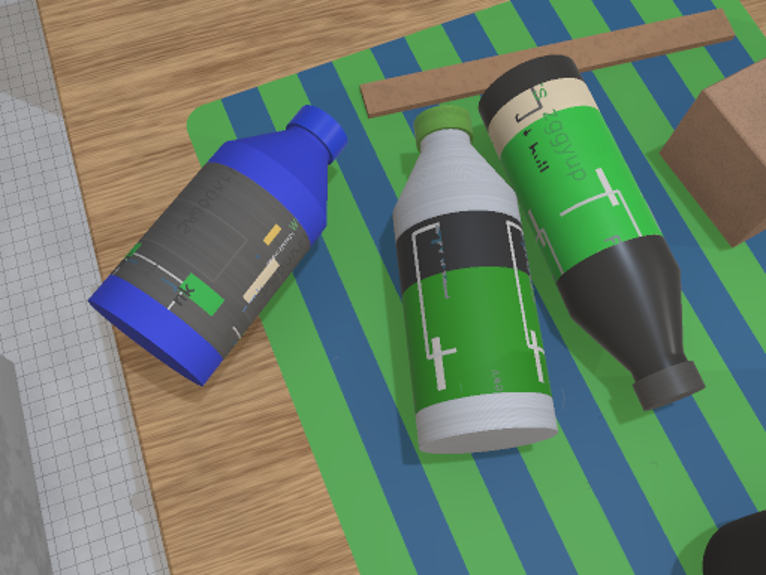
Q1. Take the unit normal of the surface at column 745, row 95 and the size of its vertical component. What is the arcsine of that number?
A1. Approx. 90°.

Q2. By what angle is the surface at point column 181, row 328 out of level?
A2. Approx. 36°.

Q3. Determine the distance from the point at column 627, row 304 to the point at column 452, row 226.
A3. Approx. 88 mm.

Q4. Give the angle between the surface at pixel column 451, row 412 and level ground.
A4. Approx. 36°.

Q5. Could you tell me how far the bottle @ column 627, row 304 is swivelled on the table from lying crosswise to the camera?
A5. Approx. 71°.

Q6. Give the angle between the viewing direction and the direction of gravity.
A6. Approx. 21°.

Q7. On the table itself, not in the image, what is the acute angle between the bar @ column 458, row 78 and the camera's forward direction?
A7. Approx. 72°.

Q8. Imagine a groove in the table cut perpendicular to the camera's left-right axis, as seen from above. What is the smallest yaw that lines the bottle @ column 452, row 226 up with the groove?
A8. Approx. 9°.

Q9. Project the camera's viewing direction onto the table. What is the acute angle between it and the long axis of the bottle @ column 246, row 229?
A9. Approx. 31°.

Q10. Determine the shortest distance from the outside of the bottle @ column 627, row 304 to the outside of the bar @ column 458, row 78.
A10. Approx. 20 mm.

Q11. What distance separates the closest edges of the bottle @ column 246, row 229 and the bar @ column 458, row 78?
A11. Approx. 37 mm.

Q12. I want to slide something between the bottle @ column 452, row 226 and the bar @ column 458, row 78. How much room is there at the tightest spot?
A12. Approx. 32 mm.

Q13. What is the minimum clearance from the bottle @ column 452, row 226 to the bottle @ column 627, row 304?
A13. Approx. 5 mm.

